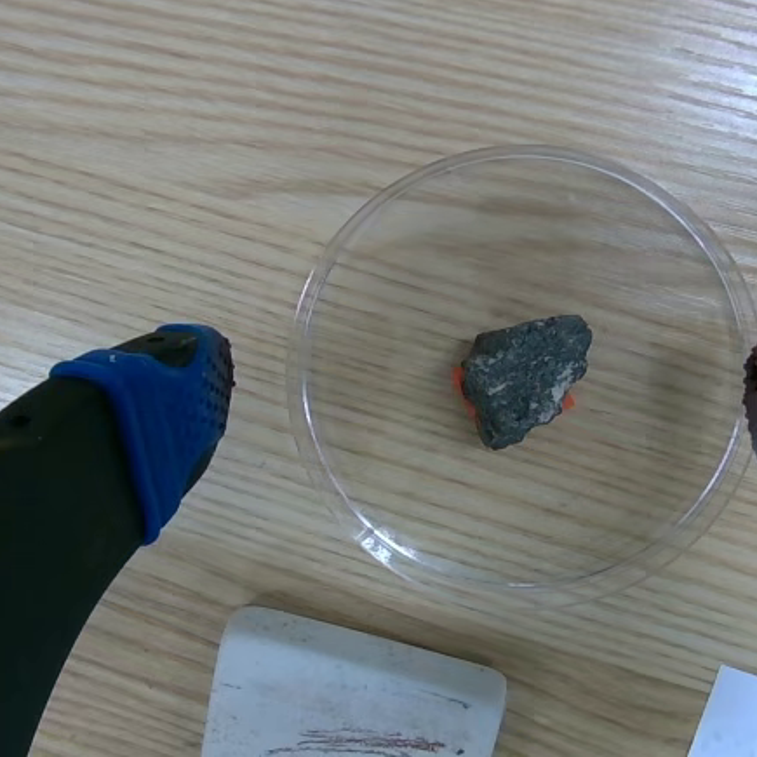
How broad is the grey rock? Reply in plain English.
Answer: The grey rock is roughly 2.8 centimeters across.
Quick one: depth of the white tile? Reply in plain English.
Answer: In this image, the depth of the white tile is roughly 14.6 centimeters.
